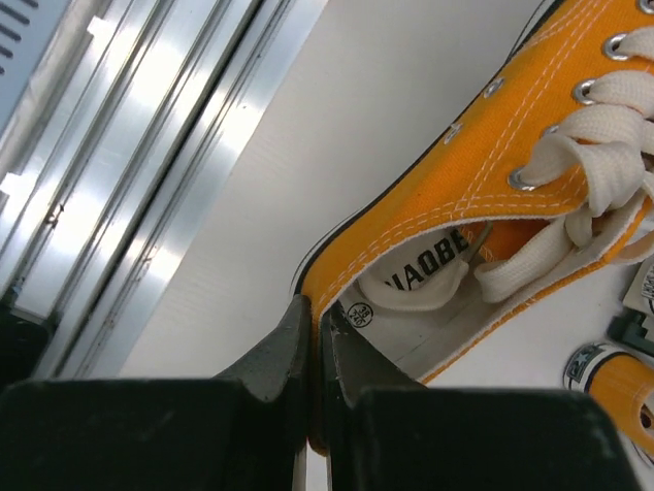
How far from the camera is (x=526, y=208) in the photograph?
125 mm

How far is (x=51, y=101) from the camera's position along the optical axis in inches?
9.82

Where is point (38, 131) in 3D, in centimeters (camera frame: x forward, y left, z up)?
(25.2, 18.1, 7.1)

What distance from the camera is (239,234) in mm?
295

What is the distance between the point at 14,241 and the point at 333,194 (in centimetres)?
21.6

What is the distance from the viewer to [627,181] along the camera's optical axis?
0.385 ft

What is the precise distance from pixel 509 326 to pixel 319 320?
1.002 feet

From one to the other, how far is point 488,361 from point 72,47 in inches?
15.65

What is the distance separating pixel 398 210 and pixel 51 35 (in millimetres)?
248

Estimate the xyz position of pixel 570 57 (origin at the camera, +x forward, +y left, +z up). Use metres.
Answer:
(0.132, -0.081, 0.062)

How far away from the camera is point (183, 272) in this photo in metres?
0.291

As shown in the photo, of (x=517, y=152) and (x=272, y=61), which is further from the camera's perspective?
(x=272, y=61)

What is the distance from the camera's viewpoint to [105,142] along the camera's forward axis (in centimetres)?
26.3

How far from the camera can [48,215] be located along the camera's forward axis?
0.264 metres

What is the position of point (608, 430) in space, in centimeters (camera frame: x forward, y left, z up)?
(3.2, -2.3, -1.5)

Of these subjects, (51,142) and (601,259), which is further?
(51,142)

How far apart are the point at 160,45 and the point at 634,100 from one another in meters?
0.258

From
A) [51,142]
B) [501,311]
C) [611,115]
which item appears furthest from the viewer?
[51,142]

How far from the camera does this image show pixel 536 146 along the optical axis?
125 mm

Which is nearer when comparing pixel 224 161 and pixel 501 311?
pixel 501 311

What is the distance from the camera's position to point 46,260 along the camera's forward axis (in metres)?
0.269

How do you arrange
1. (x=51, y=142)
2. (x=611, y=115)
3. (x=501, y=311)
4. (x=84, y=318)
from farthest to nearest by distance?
1. (x=84, y=318)
2. (x=51, y=142)
3. (x=501, y=311)
4. (x=611, y=115)

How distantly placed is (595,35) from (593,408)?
14.5cm
